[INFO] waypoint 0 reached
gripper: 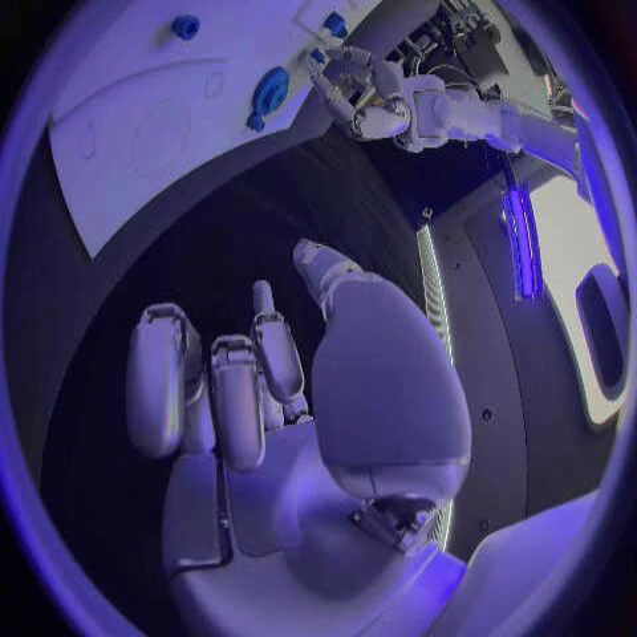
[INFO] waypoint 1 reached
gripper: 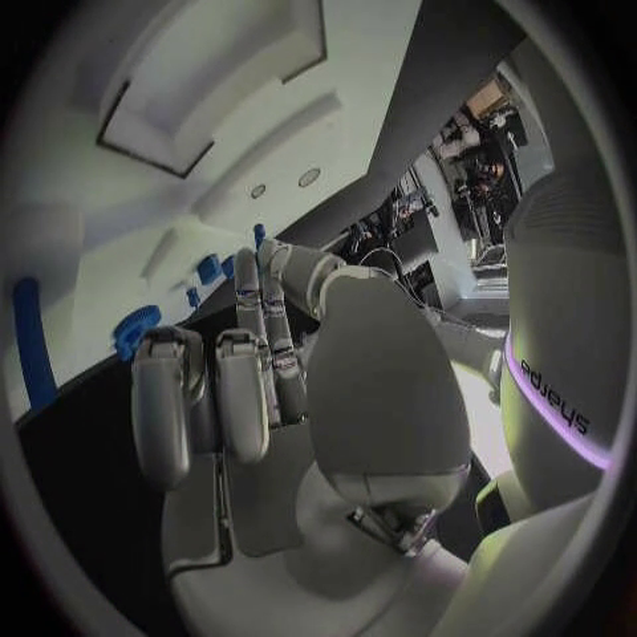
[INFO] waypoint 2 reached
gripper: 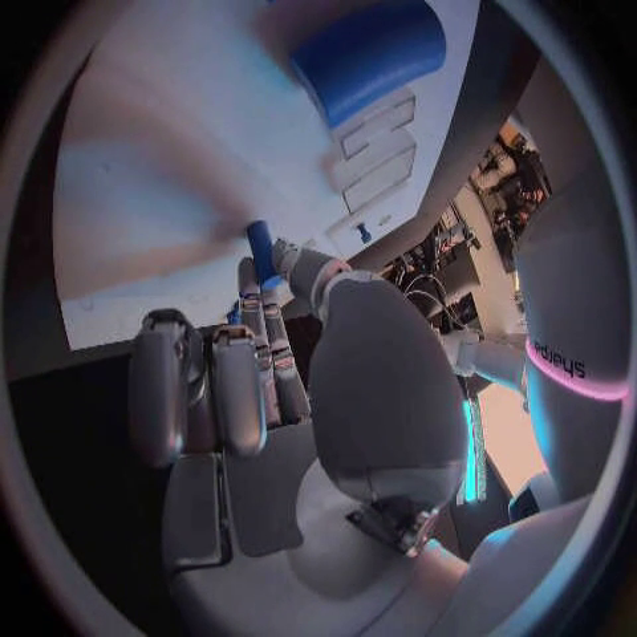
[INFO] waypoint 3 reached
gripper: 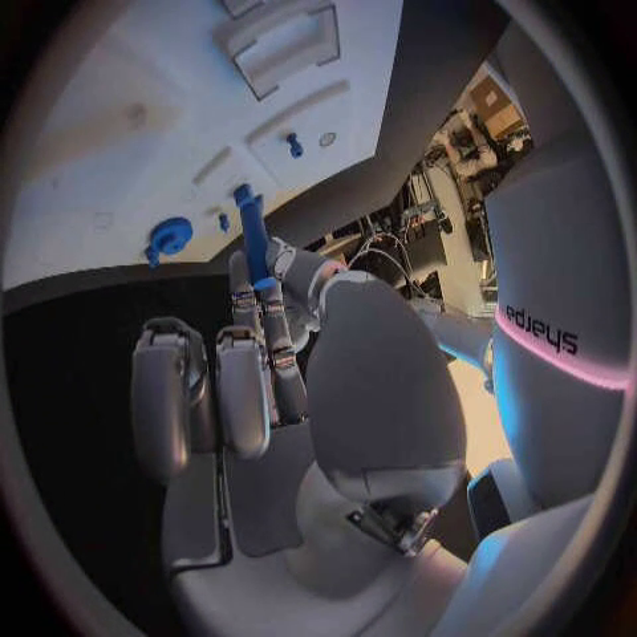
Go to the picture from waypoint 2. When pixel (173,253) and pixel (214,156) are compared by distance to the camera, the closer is pixel (214,156).
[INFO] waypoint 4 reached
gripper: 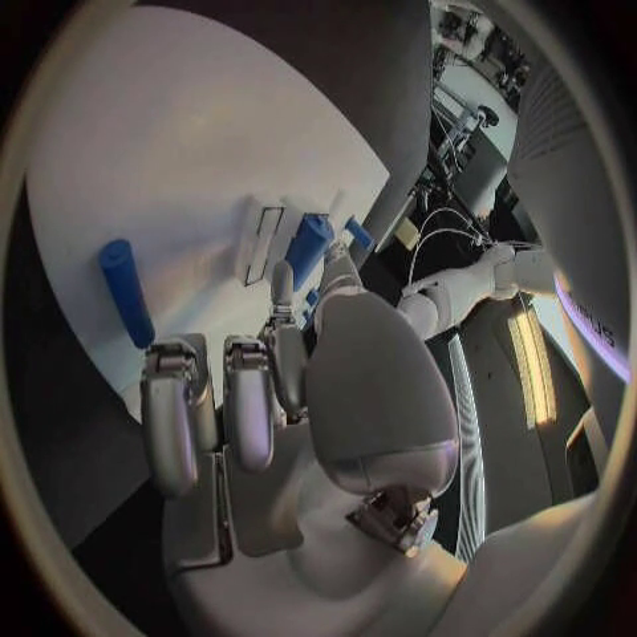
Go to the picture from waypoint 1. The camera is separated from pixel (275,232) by 0.24 meters.
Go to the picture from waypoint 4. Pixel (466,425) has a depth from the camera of 1.46 meters.
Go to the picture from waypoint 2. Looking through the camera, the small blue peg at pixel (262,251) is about 0.12 meters away.
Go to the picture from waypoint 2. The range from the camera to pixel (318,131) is 0.09 meters.
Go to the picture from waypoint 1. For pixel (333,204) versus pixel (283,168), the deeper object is pixel (333,204).
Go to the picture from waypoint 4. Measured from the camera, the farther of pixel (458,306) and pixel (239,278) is pixel (458,306).
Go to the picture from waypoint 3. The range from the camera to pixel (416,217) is 1.27 meters.
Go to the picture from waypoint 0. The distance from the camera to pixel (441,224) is 2.19 meters.
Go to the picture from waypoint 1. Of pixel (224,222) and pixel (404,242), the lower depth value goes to pixel (224,222).
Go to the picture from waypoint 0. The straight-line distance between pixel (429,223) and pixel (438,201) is 0.34 meters.
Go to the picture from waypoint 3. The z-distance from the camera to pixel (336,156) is 0.23 meters.
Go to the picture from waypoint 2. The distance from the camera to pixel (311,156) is 0.10 meters.
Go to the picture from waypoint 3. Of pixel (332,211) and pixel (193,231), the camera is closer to pixel (193,231).
